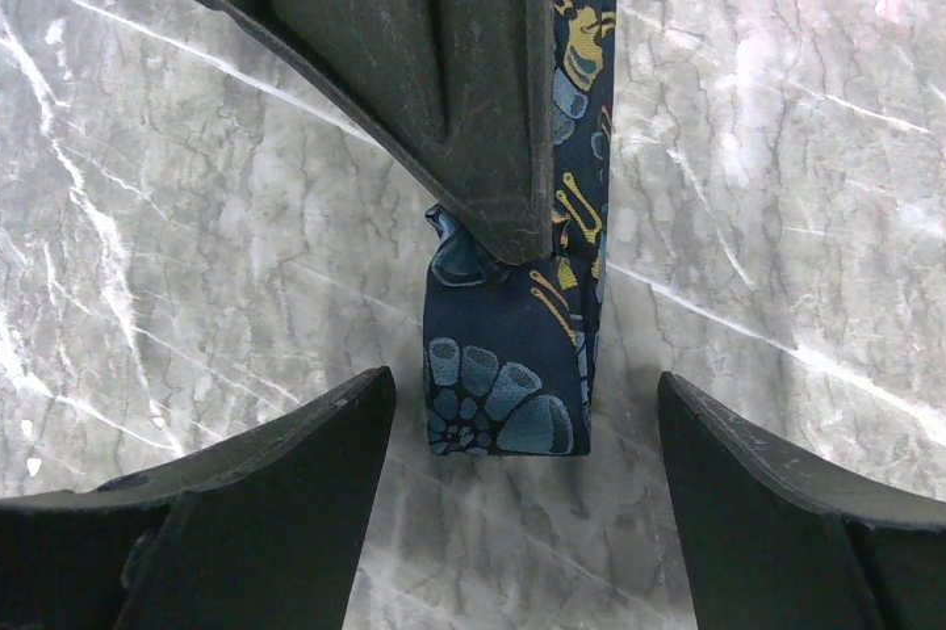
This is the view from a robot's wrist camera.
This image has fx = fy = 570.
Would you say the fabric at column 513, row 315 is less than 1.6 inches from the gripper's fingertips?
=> Yep
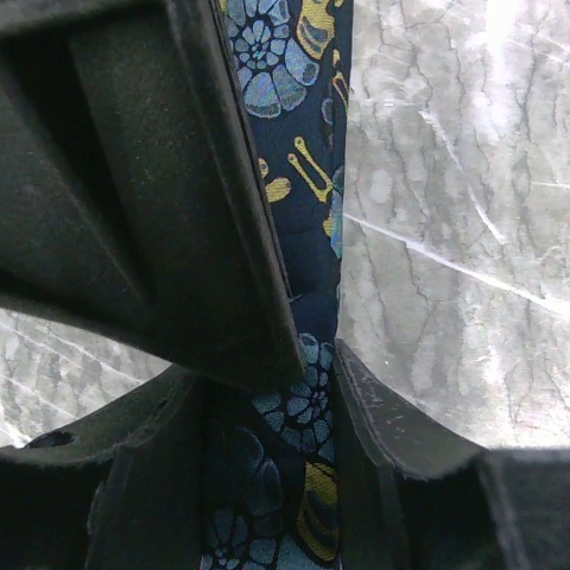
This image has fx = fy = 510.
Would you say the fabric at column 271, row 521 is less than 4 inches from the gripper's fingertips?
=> Yep
